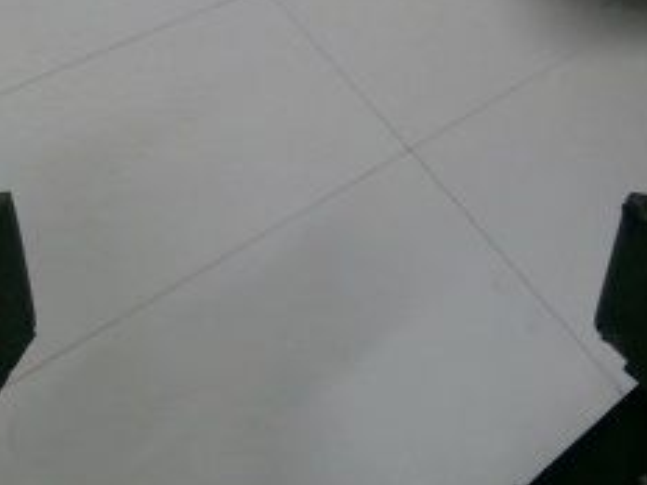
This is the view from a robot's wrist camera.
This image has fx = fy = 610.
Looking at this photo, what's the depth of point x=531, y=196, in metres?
0.226 metres
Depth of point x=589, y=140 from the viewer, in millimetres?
244 millimetres
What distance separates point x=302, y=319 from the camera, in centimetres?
18.7 centimetres
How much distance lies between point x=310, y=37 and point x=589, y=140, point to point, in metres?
0.115 metres
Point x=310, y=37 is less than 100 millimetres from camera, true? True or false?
false
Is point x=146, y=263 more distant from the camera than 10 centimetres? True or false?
true
